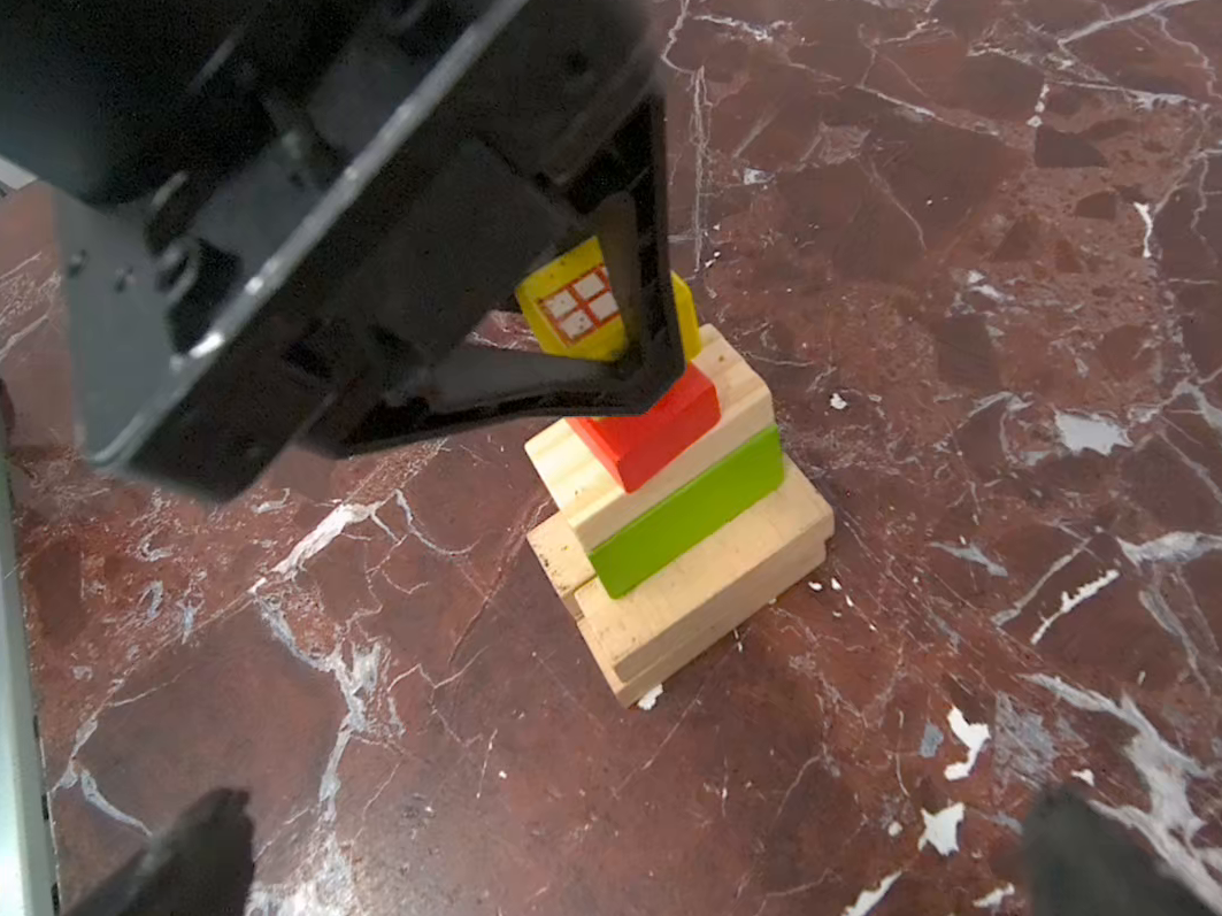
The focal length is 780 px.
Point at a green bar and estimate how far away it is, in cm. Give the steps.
Pixel: (738, 480)
Edge pixels: (599, 580), (781, 451)
Apparent size = √((781 - 599)² + (580 - 451)²) = 223 px
Actual size ≈ 6.0 cm
Distance = focal length · actual size / apparent size = 780 · 6.0 / 223 = 21.0 cm
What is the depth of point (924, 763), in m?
0.207
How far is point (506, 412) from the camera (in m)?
0.128
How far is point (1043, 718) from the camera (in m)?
0.207
